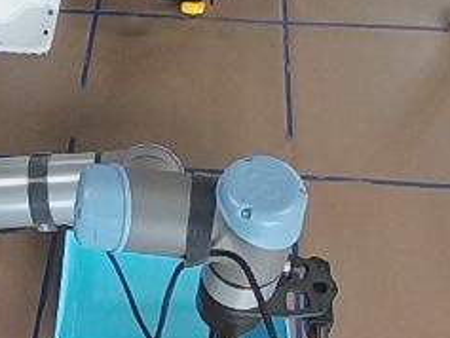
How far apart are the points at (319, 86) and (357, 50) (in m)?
0.13
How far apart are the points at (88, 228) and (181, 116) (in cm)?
75.4
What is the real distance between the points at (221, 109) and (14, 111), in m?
0.39
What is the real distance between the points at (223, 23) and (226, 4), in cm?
5.8
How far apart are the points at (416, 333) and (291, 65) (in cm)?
58.4
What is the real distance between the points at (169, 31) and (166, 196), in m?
0.93
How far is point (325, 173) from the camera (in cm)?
124.0
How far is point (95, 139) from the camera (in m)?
1.28
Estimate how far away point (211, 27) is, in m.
1.46
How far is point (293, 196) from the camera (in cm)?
56.7
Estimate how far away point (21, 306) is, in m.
1.09
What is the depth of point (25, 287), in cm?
111.4
